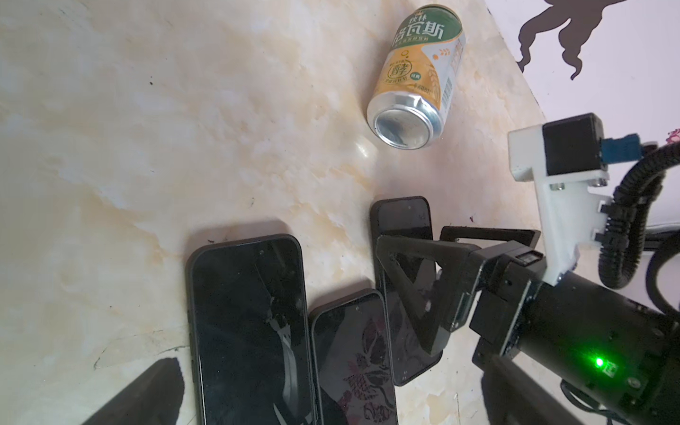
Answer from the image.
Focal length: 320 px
Question: Please compare the surface at [296, 166] and the surface at [181, 82] and say which is nearer to the camera. Use a full sentence.
Answer: Depth-wise, of the surface at [296, 166] and the surface at [181, 82], the nearer is the surface at [181, 82].

Question: Now find how far the surface at [173, 350] is from the surface at [181, 82]. Roughly is fine. Use a full sentence.
Answer: Measured in 3D, the distance from the surface at [181, 82] to the surface at [173, 350] is 15 cm.

Question: If I'm looking through this camera, how far away is the surface at [245, 352]? Roughly is fine. Use a full sentence.
Answer: The range from the camera to the surface at [245, 352] is 19 cm.

Question: If I'm looking through this camera, how far away is the surface at [599, 216]? Roughly is fine. Use a full sentence.
Answer: The z-distance from the camera to the surface at [599, 216] is 20 cm.

Question: Are the camera and the surface at [375, 51] separated by more than 20 cm?
Answer: yes

Question: How far do you reckon the surface at [375, 51] is from the surface at [599, 216]? Roughly is fine. Use a full sentence.
Answer: The real-world distance between the surface at [375, 51] and the surface at [599, 216] is approximately 21 cm.

